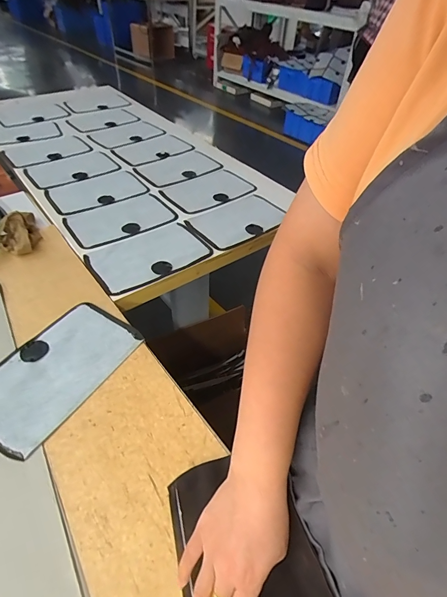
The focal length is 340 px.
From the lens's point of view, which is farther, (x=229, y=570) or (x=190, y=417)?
(x=190, y=417)

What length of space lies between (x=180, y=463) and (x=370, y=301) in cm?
33.4

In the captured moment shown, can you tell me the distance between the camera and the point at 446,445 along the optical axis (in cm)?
12.9

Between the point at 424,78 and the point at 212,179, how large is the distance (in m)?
0.80

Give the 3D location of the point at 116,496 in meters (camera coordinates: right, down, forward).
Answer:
(-0.119, 0.219, 0.380)

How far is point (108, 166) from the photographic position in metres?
0.90

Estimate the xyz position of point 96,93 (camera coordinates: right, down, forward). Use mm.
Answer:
(-483, -781, 1308)

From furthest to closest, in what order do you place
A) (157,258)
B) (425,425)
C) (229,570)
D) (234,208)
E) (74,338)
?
(234,208) → (157,258) → (74,338) → (229,570) → (425,425)

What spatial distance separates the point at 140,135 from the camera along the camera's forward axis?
1.07 meters

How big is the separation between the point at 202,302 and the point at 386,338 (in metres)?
1.06

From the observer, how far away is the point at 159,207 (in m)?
0.80

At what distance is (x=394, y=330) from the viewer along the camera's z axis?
14.9 centimetres

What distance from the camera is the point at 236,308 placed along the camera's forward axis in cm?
114.7

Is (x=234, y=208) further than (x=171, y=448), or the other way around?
(x=234, y=208)

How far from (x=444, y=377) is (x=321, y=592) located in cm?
26.7

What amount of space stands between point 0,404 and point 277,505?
36.8 cm

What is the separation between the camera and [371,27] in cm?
222.7

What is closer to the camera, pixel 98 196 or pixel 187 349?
pixel 98 196

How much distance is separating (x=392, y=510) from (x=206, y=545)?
218 mm

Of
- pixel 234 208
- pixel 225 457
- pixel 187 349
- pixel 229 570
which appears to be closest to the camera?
pixel 229 570

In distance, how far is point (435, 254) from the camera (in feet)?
0.45

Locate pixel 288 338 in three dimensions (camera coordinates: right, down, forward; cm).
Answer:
(5.6, 3.4, 29.2)

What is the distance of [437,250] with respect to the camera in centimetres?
13.6
